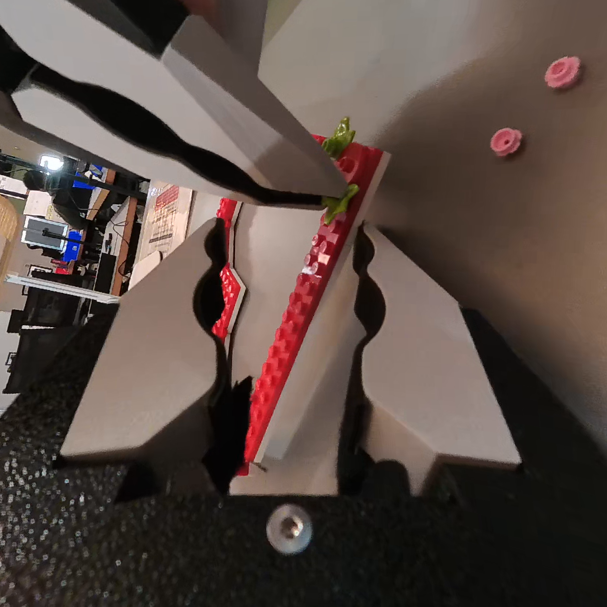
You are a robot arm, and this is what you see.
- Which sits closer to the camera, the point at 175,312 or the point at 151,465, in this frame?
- the point at 151,465
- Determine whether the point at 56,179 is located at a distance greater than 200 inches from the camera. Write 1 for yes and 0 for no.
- 0
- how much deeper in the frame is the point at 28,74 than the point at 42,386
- 1.1 inches
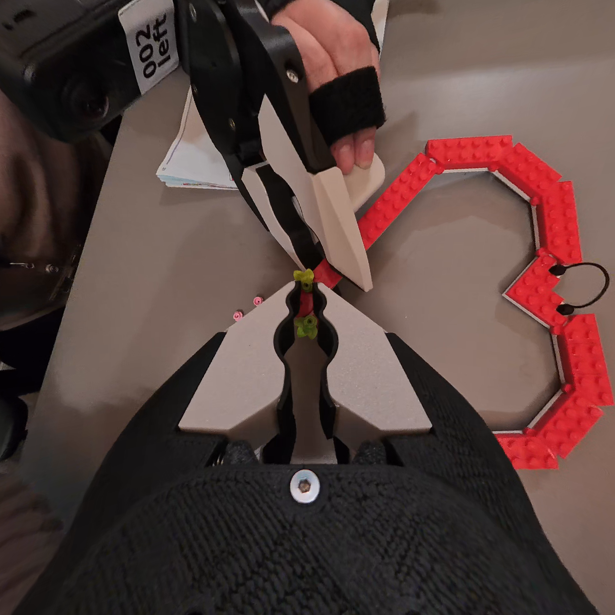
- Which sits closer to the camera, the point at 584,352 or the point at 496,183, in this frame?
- the point at 584,352
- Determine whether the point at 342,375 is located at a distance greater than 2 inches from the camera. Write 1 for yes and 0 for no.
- 1
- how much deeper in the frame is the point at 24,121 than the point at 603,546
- 3.1 inches
